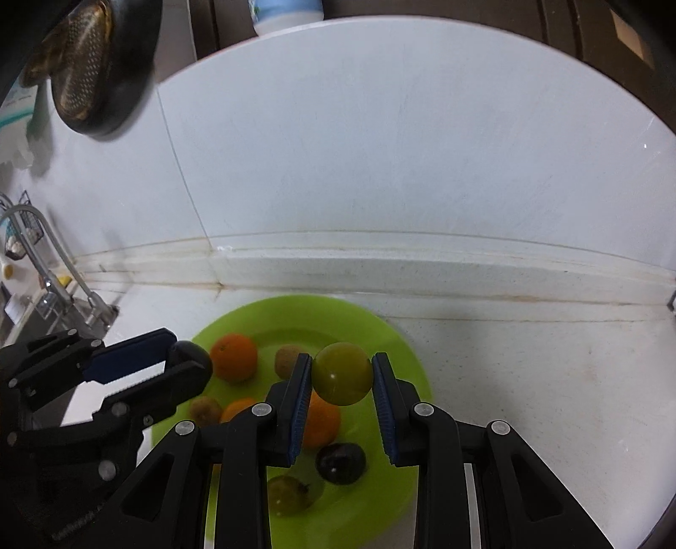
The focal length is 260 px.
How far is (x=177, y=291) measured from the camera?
0.990 ft

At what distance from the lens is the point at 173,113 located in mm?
160

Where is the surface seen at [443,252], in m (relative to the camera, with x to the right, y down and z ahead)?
(0.092, -0.034, 0.220)

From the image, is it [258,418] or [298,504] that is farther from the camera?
[298,504]

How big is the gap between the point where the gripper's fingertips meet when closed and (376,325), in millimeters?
81

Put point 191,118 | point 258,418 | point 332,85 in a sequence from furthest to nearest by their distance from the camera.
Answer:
point 191,118
point 332,85
point 258,418

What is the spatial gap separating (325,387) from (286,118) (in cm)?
18.6

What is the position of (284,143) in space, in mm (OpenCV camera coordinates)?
(-46, -117, 180)

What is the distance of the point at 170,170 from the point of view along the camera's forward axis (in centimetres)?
20.5

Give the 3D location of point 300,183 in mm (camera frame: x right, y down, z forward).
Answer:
(-34, -90, 204)

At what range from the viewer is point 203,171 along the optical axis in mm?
205

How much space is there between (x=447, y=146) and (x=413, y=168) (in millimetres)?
32

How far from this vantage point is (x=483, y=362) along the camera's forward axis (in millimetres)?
188

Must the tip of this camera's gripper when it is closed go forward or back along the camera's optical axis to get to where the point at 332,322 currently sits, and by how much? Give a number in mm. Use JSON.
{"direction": "forward", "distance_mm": 88}

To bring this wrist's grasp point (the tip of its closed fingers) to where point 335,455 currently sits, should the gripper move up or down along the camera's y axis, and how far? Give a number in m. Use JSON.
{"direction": "down", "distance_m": 0.058}

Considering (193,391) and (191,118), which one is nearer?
(193,391)

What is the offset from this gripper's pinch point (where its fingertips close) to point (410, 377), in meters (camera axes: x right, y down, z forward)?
(0.047, 0.024, 0.040)

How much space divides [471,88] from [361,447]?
9.73 inches

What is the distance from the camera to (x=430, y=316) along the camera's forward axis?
0.23 metres

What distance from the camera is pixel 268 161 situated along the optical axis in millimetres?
193

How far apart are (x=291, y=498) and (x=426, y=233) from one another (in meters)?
0.23

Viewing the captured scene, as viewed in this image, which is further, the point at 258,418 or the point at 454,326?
the point at 454,326

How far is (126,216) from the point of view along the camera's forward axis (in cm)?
25.8

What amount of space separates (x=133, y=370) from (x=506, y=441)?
16.6 cm

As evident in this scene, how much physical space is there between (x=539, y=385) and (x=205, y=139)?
0.36 metres

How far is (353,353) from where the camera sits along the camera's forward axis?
0.11 m

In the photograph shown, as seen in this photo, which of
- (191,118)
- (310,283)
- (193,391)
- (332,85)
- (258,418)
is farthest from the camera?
(310,283)
